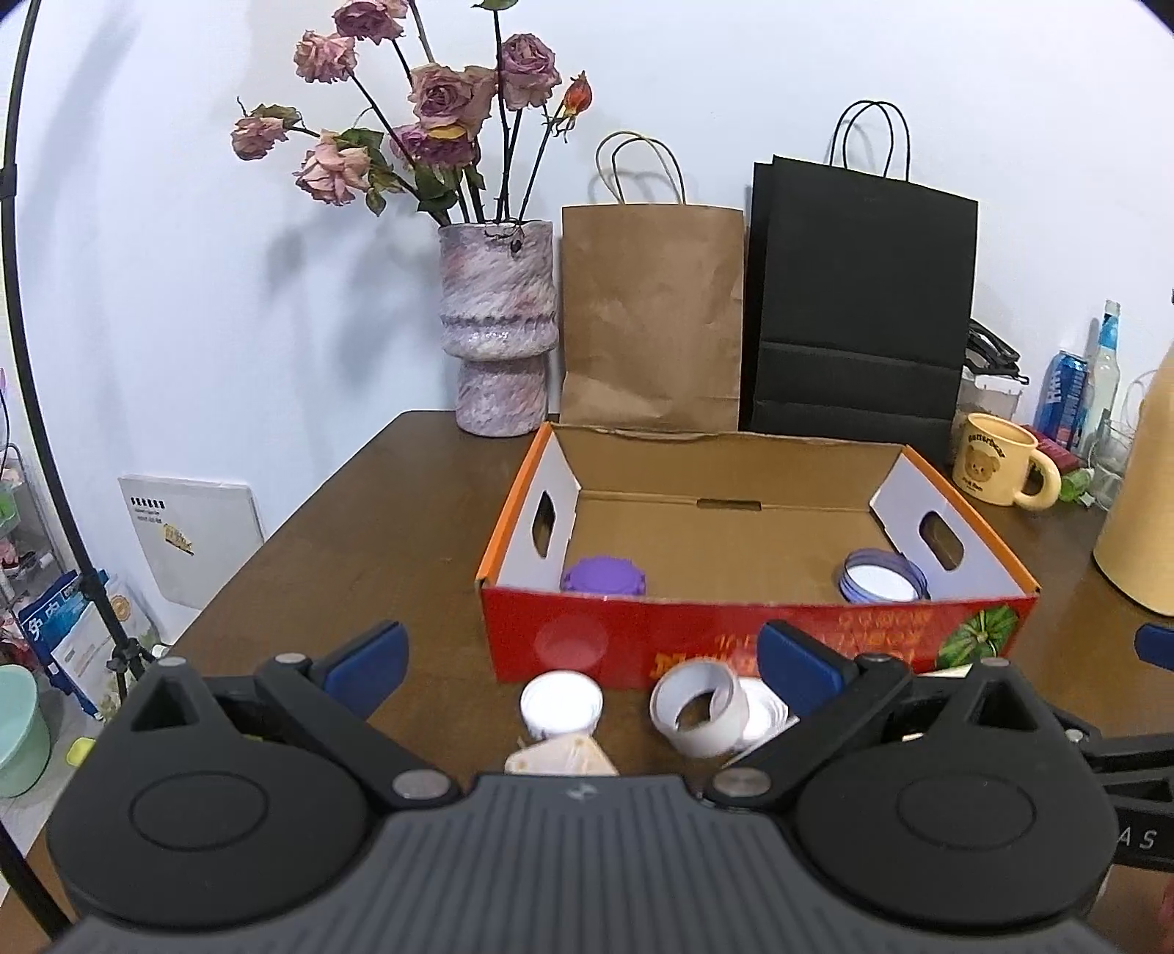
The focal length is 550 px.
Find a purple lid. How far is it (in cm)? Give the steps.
Pixel: (604, 574)
Edge pixels: (564, 572), (646, 580)
Size in the image = √((646 − 564)² + (580 − 572)²) = 82 px
Actual size ≈ 5.3 cm
Distance from the camera = focal length × actual size / size in the image = 550 × 5.3 / 82 = 35.5 cm
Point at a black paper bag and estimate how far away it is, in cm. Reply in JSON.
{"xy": [859, 309], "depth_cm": 49.8}
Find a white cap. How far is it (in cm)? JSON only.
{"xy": [562, 707], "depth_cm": 25.6}
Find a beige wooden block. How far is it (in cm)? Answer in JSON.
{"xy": [562, 758], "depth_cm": 21.2}
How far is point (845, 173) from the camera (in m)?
0.444
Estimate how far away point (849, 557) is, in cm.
37.4
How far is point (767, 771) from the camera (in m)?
0.063
